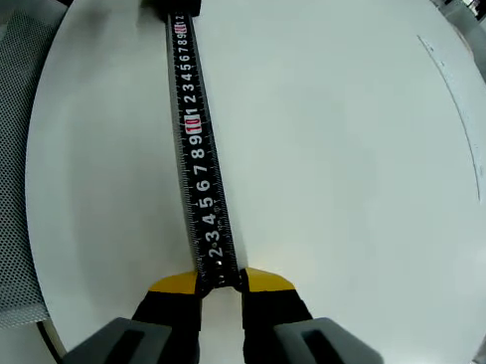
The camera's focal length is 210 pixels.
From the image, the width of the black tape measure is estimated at 2 centimeters.
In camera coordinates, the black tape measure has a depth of 12 centimeters.
